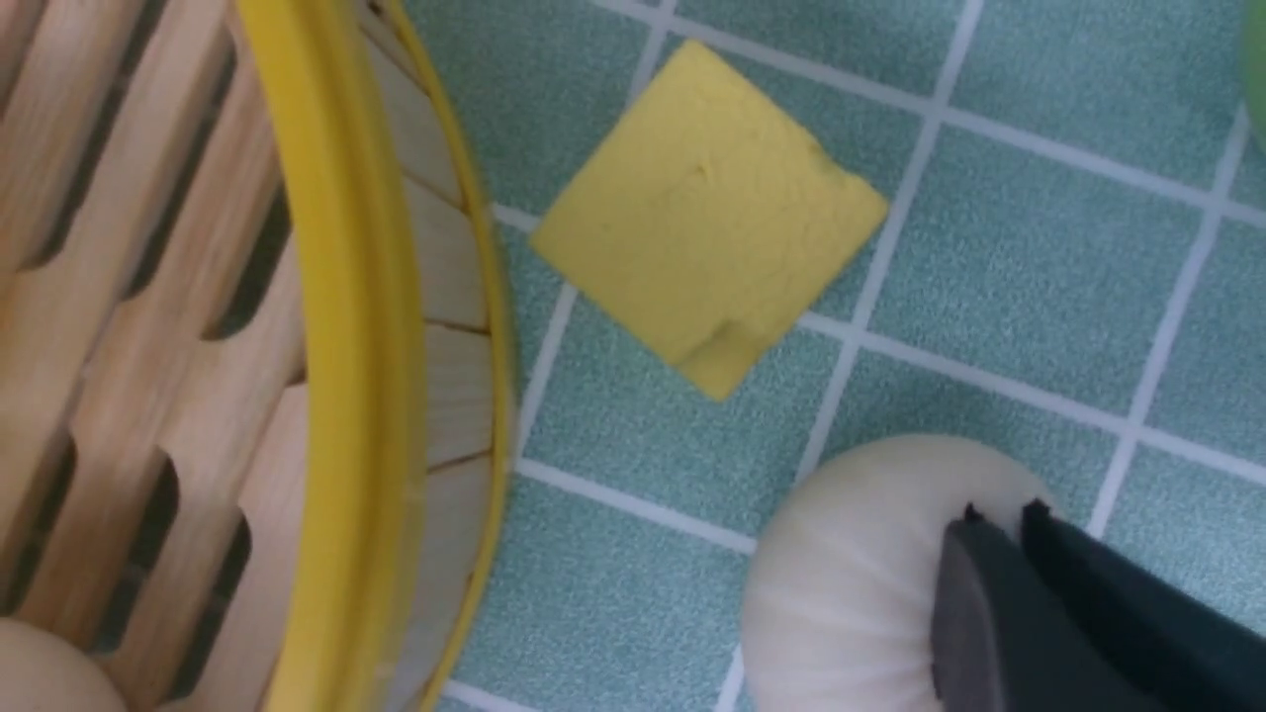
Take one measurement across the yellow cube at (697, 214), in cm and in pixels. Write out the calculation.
Real size ≈ 3.7 cm
Edge pixels: (605, 137), (809, 307)
Size in the image = √((809 - 605)² + (307 - 137)²) = 266 px
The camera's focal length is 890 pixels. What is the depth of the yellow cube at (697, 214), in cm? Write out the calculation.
Depth = focal length · real size / size in the image = 890 · 3.7 / 266 = 12.4 cm
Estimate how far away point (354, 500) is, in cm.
9.4
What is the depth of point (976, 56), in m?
0.157
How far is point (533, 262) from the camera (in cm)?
16.2
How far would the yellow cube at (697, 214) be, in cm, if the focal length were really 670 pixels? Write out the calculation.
Depth = focal length · real size / size in the image = 670 · 3.7 / 266 = 9.3 cm
